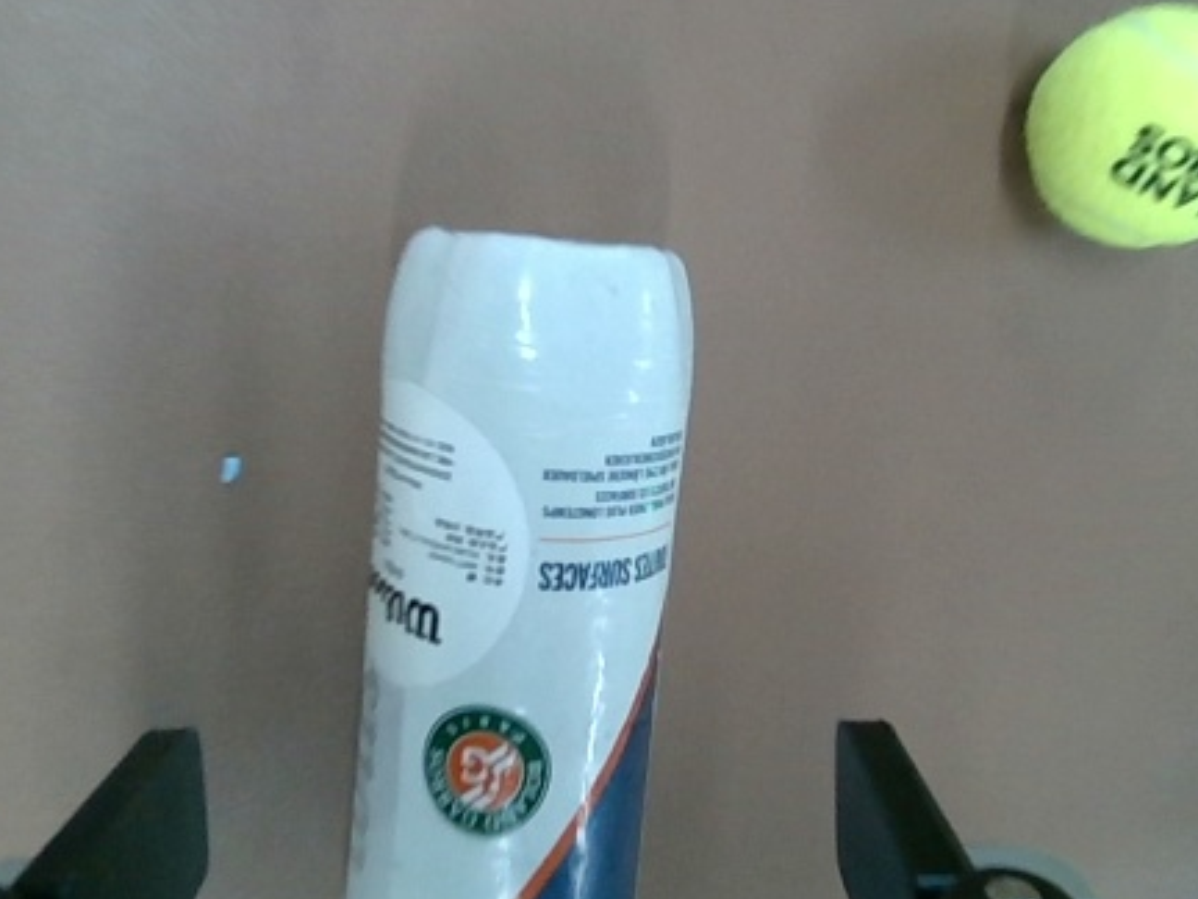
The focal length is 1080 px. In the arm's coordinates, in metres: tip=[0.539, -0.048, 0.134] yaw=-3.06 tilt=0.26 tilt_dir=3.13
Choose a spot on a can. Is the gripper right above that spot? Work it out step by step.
Can: pixel (517, 625)
Going straight down, the gripper lands at: (453, 581)
Offset right in the image ≈ 0.013 m
Offset up in the image ≈ -0.009 m
Image right, in the arm's axes = (cos(yaw), sin(yaw)) = (cos(-3.06), sin(-3.06)) = (-0.997, -0.082)
Image up, in the arm's axes = (-sin(yaw), cos(yaw)) = (0.082, -0.997)
Move = offset right × image right + offset up × image up = 0.013 × (-0.997, -0.082) + (-0.009) × (0.082, -0.997) = (-0.014, 0.008) m
Target = tip + move = (0.539, -0.048) + (-0.014, 0.008) = (0.525, -0.040) m
Length of the move = √((-0.014)² + 0.008²) = 0.016 m
Lined up (within 0.02 m)? 0.016 < 0.02, so yes
